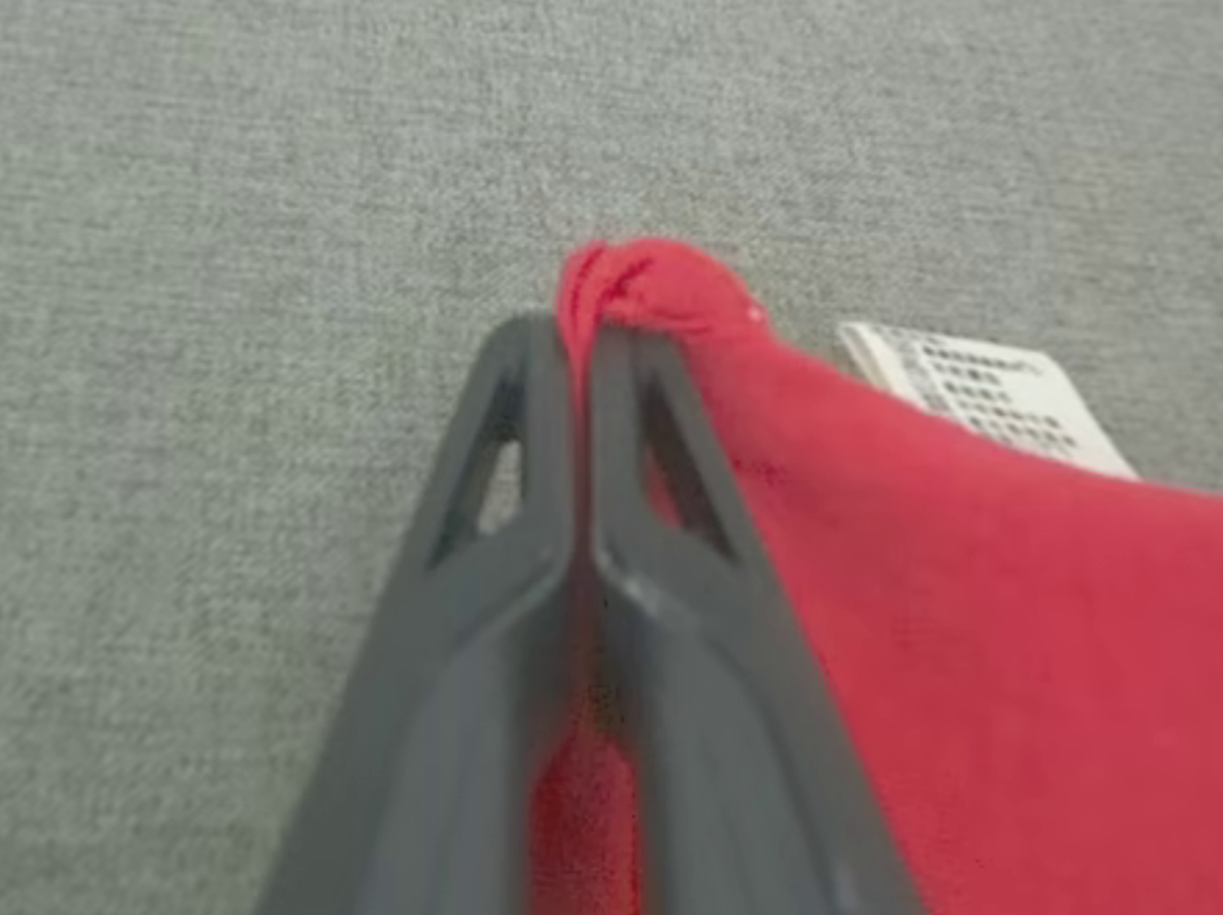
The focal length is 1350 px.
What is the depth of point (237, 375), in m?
0.14
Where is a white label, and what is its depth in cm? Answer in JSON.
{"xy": [980, 397], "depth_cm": 15.8}
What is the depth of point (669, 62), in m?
0.18
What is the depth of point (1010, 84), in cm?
19.8
